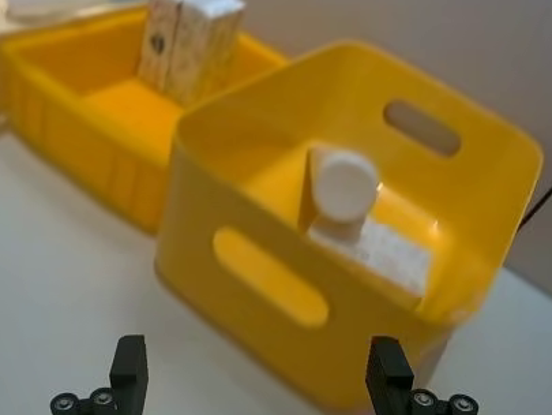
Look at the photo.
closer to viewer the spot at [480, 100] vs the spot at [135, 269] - The spot at [135, 269]
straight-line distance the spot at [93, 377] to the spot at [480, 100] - 40 centimeters
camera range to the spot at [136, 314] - 35 centimeters
